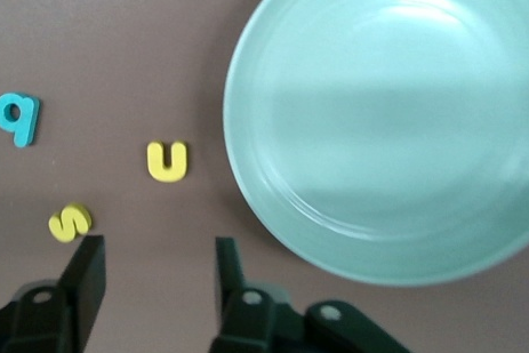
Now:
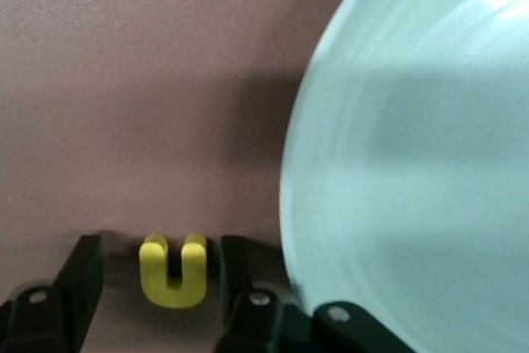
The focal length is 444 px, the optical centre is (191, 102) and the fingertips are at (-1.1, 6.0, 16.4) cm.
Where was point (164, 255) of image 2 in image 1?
[161, 150]
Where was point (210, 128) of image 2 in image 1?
[188, 80]
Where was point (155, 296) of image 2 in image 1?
[156, 174]
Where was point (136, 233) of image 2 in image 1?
[145, 139]
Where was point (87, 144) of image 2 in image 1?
[117, 88]
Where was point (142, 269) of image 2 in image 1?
[148, 157]
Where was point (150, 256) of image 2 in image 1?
[153, 150]
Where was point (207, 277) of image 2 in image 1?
[186, 164]
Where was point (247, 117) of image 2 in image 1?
[208, 75]
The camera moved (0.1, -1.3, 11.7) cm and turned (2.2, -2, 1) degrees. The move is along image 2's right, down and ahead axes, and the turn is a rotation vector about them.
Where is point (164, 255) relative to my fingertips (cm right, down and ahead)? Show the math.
Same point in image 1: (161, 150)
Lens distortion: small
With the camera's turn undone = (161, 150) rotated by (-2.2, 2, -1) degrees = (177, 168)
Disparity in y = 168 - 255 = -87 px
Pixels from centre = 168 - 102 = 66 px
Depth = (focal length * move down - pixels from centre * move ahead) / disparity = (444 * (-1.3) - 66 * 11.7) / (-87) = (-577.2 - 772.2) / (-87) = -1349.4 / (-87) = 15.5 cm
Right of the camera = (x - centre x) * depth / focal length = (164 - 191) * 15.5 / 444 = -0.9 cm
Down from the camera = (y - centre y) * depth / focal length = (255 - 102) * 15.5 / 444 = 5.3 cm
Offset = (right, down, depth) - fingertips = (-0.9, 5.3, 15.5) - (-1.1, 6.0, 16.4) = (0.2, -0.7, -0.9) cm
Is that point where the fingertips would close? yes
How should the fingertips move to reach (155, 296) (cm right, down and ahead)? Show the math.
Same point in image 1: (156, 174)
Lens distortion: small
With the camera's turn undone = (156, 174) rotated by (-2.2, 2, -1) degrees = (173, 192)
Disparity in y = 192 - 296 = -104 px
Pixels from centre = 192 - 102 = 90 px
Depth = (focal length * move down - pixels from centre * move ahead) / disparity = (444 * (-1.3) - 90 * 11.7) / (-104) = (-577.2 - 1053) / (-104) = -1630.2 / (-104) = 15.7 cm
Right of the camera = (x - centre x) * depth / focal length = (155 - 191) * 15.7 / 444 = -1.3 cm
Down from the camera = (y - centre y) * depth / focal length = (296 - 102) * 15.7 / 444 = 6.9 cm
Offset = (right, down, depth) - fingertips = (-1.3, 6.9, 15.7) - (-1.1, 6.0, 16.4) = (-0.2, 0.9, -0.7) cm
Is that point where the fingertips would close? yes
